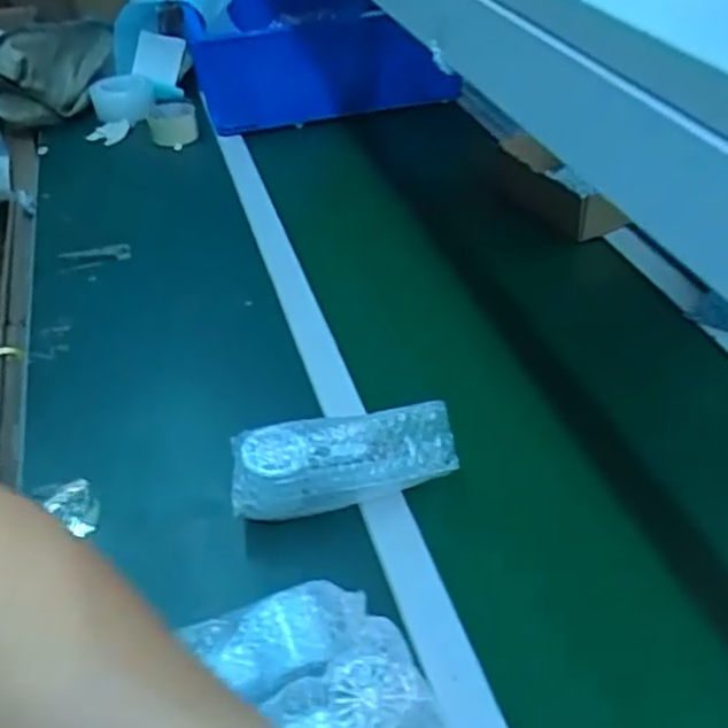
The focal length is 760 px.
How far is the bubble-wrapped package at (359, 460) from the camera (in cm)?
68.1
